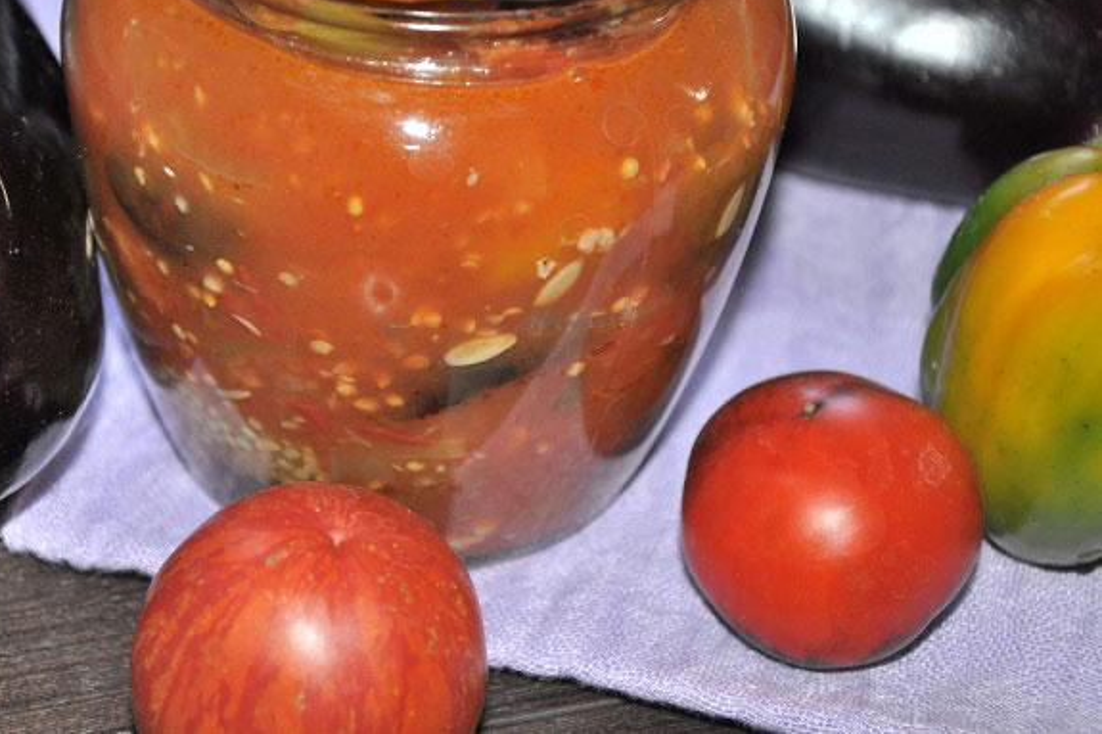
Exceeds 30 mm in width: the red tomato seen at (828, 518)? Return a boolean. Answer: True
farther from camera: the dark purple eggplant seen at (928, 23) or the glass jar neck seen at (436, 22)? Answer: Farther: the dark purple eggplant
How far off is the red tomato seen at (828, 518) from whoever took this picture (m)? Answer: Around 0.37 m.
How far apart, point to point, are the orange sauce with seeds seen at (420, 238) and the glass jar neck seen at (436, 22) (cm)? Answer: My estimate is 3 cm.
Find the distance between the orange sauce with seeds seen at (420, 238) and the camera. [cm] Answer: Around 35 cm.
